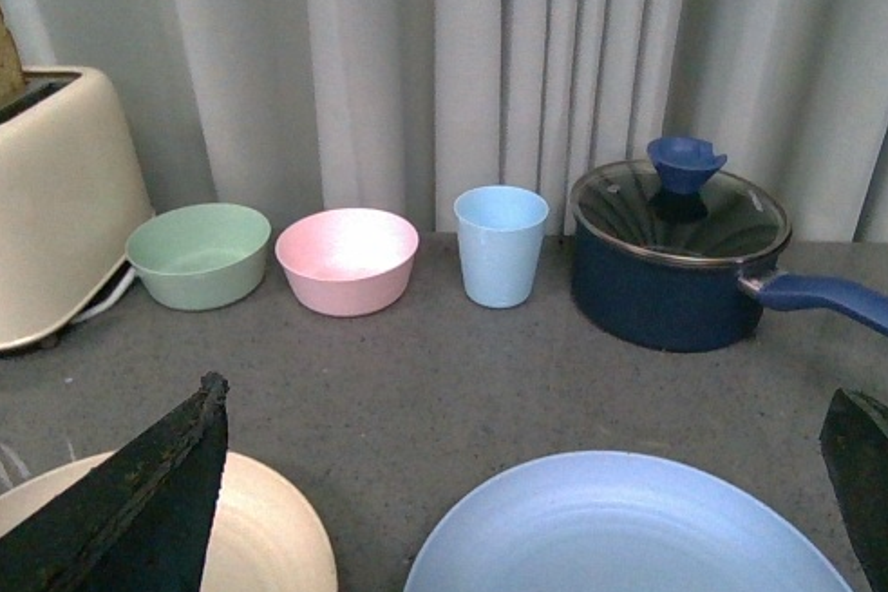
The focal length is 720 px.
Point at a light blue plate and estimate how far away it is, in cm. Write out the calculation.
Position in the image: (641, 574)
Opposite edges: (415, 562), (829, 562)
Apparent size = 829 − 415 = 414 px
Physical size ≈ 21.1 cm
Depth = focal length × physical size ÷ apparent size = 720 × 21.1 ÷ 414 = 36.7 cm
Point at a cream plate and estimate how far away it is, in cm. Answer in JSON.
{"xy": [270, 574], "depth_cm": 36.5}
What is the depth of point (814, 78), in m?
0.637
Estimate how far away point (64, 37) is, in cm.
60.6
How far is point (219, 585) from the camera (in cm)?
36.3
